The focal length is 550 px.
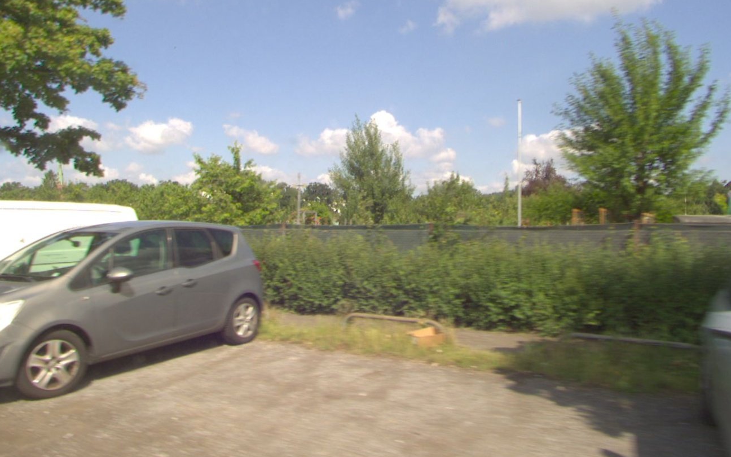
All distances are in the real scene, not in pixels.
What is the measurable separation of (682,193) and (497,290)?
501 centimetres

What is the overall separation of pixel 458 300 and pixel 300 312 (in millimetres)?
3021

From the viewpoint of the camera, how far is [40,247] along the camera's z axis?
626cm

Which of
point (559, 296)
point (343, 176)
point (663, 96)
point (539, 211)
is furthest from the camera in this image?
point (343, 176)

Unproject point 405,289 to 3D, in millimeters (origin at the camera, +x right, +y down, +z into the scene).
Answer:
(640, 952, 8995)

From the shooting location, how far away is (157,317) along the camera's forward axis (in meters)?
5.94

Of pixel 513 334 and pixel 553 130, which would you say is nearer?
pixel 513 334

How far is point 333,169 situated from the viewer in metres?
33.9

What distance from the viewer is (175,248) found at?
6.29 metres

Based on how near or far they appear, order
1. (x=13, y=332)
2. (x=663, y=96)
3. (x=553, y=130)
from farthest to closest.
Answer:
(x=553, y=130) → (x=663, y=96) → (x=13, y=332)

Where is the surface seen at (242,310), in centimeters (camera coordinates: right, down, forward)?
(-163, 104, 725)

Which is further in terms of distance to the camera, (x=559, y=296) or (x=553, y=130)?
(x=553, y=130)

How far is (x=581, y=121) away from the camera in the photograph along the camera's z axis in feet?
39.7

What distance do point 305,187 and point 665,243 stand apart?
8.47m

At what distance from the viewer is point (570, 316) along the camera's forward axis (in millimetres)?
7906

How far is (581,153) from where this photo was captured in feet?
38.1

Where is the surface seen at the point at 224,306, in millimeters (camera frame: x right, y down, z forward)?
(-1789, 947, 6927)

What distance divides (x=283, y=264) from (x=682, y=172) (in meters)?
7.69

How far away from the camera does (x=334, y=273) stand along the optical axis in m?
9.64

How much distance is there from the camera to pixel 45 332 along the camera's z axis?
489 centimetres

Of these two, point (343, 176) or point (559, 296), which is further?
point (343, 176)

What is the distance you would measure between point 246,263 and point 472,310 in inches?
139

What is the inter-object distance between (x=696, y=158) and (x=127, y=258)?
417 inches
